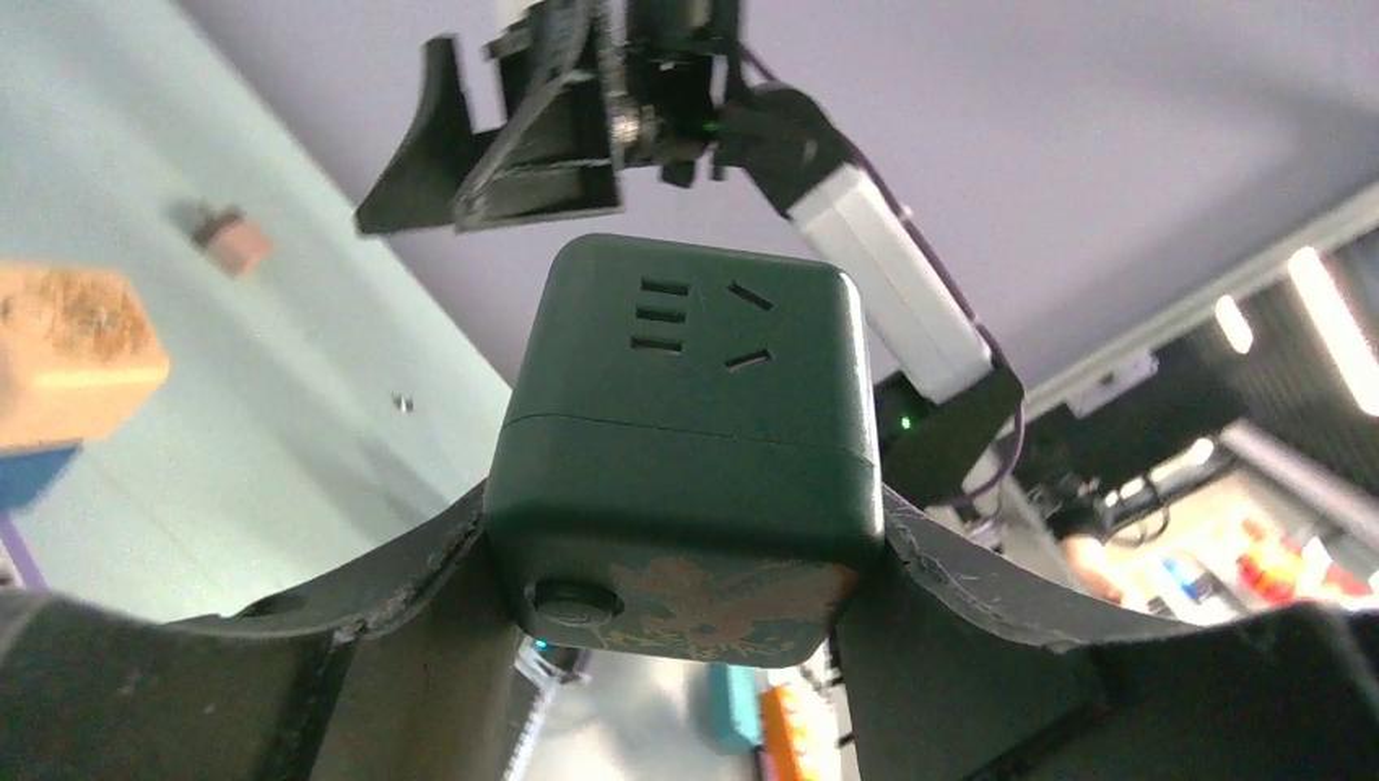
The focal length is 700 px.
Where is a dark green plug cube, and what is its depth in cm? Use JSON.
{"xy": [682, 500], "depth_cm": 9.4}
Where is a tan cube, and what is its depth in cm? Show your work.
Location: (83, 357)
Edges: (84, 269), (84, 440)
Size in pixels = 440 - 269 = 171 px
True size ≈ 7.1 cm
Distance from the camera = focal length * true size / size in pixels = 700 * 7.1 / 171 = 29.1 cm
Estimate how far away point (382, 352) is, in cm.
66.5
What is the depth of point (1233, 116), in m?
0.696
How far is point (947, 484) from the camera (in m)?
0.495
